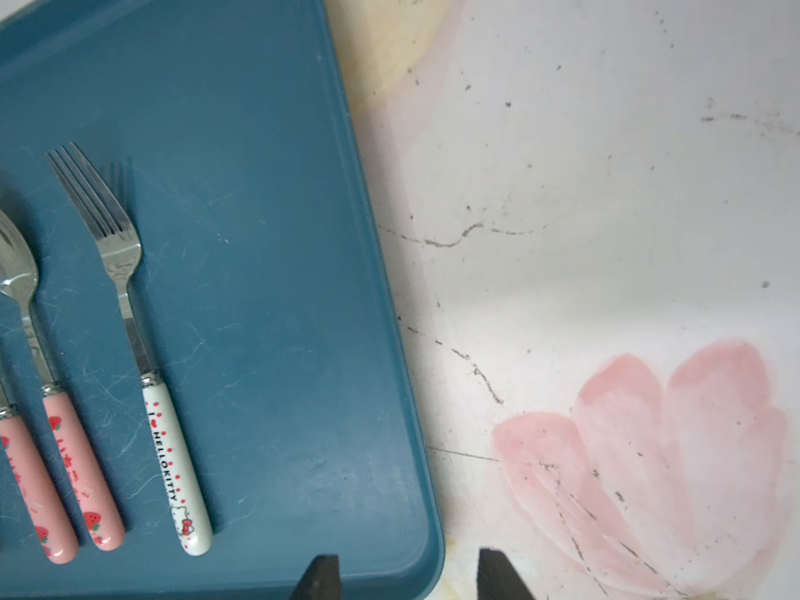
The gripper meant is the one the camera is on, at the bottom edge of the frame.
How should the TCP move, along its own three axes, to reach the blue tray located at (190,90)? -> Left: 9.0 centimeters, up: 10.4 centimeters, forward: 13.0 centimeters
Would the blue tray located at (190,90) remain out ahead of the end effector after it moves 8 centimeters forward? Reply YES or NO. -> YES
